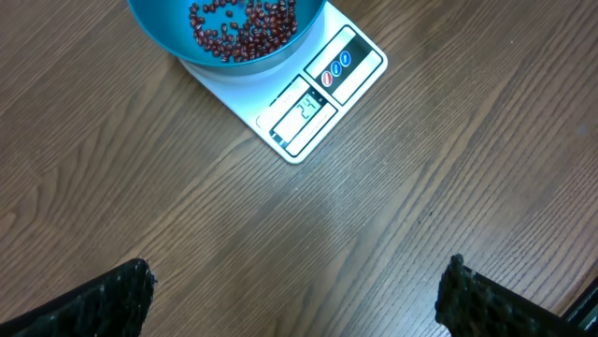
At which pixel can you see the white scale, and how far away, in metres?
(313, 107), 0.313 metres

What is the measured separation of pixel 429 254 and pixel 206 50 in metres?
0.31

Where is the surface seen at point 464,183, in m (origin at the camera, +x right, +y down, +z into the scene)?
(0.176, 0.015, 0.322)

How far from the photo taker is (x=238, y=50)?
29.1 cm

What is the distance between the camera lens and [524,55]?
33.3cm

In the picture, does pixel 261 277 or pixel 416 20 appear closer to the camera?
pixel 261 277

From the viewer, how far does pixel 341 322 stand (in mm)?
312

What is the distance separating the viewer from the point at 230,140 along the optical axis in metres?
0.33

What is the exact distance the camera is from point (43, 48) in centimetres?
34.1

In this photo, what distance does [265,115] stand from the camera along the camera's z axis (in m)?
0.31

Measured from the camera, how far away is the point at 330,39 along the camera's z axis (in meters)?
0.31

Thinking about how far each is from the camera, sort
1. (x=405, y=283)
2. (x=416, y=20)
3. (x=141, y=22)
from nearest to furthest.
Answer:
(x=141, y=22) → (x=405, y=283) → (x=416, y=20)

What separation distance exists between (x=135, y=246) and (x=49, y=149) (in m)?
0.14

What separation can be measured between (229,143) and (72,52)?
0.687 ft

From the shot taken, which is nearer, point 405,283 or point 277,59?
point 277,59

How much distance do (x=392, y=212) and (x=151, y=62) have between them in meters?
0.31

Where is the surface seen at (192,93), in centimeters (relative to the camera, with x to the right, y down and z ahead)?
(-11.8, -8.4, 33.3)

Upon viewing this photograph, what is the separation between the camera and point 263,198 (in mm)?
322
